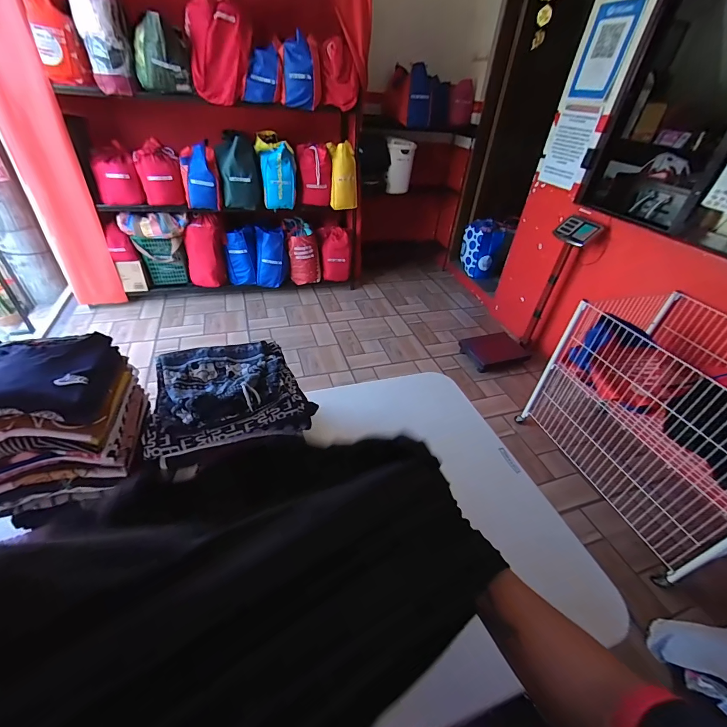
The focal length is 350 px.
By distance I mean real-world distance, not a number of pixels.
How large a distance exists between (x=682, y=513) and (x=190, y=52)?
3.385 m

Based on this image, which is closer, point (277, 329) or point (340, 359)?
point (340, 359)

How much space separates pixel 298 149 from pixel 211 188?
66.1cm

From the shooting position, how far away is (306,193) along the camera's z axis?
264.9 centimetres

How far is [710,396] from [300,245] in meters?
2.517

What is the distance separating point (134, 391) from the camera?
74.5 centimetres

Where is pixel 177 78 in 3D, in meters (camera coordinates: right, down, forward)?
(-1.071, -1.643, 2.014)

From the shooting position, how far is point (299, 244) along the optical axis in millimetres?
2740

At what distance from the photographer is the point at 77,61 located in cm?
189.5

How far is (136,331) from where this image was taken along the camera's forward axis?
2.446m

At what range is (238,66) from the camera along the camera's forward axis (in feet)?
6.798

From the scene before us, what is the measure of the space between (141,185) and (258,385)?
2.379 m

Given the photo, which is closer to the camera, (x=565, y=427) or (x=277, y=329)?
(x=565, y=427)

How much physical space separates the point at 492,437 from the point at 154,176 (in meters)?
2.622

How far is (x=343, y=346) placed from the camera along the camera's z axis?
246.0 centimetres

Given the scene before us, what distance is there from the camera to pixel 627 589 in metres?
1.373

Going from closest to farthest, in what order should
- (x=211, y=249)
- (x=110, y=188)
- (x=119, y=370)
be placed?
(x=119, y=370)
(x=110, y=188)
(x=211, y=249)

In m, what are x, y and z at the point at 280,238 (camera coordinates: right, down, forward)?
(-0.644, -0.972, 2.708)

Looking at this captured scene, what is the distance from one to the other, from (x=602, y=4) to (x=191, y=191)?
8.425 feet

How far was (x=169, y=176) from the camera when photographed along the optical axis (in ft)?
7.527

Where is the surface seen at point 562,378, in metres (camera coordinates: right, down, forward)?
(1.085, 0.081, 1.901)

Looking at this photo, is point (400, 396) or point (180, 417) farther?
point (400, 396)

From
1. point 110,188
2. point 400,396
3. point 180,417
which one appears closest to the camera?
point 180,417
